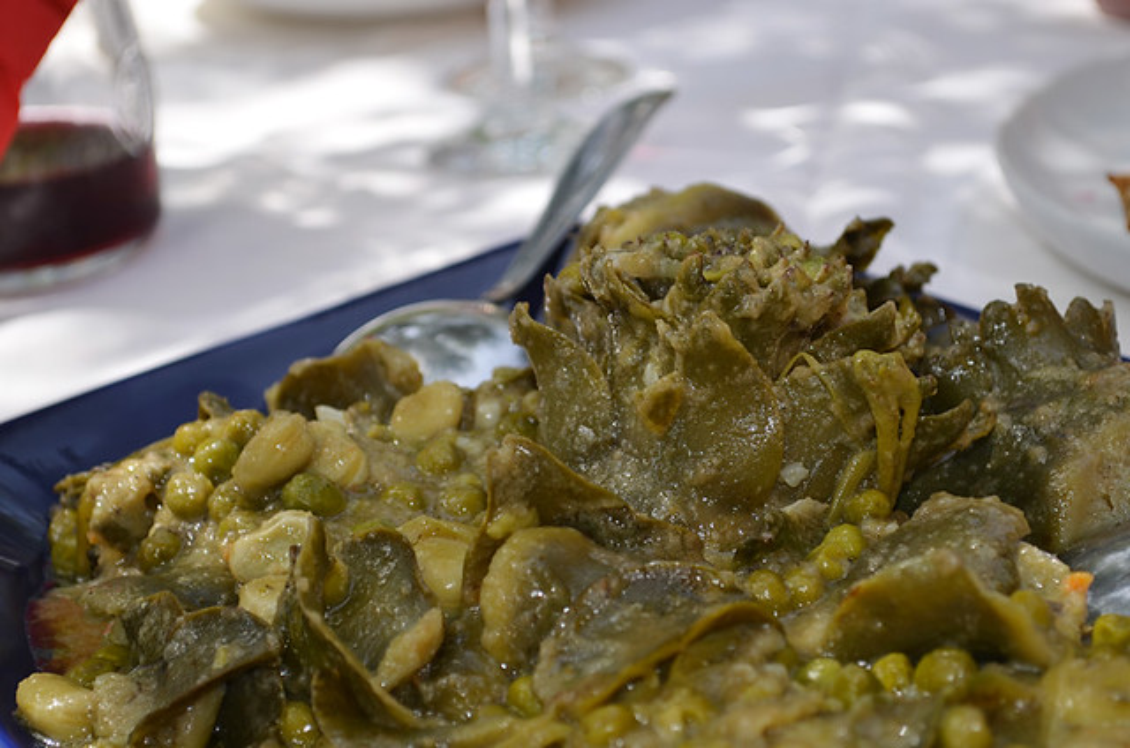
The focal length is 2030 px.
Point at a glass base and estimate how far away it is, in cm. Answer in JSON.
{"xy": [551, 74], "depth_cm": 86.1}
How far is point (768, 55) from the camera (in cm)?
87.9
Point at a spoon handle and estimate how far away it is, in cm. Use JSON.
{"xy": [578, 187], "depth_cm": 63.4}
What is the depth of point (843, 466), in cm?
46.7
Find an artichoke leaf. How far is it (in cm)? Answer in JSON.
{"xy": [934, 590], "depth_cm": 41.1}
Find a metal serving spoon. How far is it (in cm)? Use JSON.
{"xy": [486, 318], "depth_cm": 58.7}
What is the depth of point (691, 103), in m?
0.824
